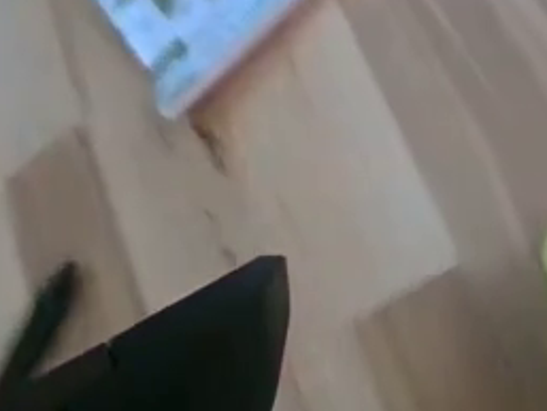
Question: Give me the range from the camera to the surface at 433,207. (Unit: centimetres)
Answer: about 16.0 cm

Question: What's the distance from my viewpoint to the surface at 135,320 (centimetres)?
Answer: about 21.1 cm

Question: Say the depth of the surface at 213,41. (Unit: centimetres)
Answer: about 20.2 cm

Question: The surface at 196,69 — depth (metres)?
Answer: about 0.203 m

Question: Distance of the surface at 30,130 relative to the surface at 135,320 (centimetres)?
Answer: about 8.2 cm

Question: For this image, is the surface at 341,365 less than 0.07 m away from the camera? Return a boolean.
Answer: false

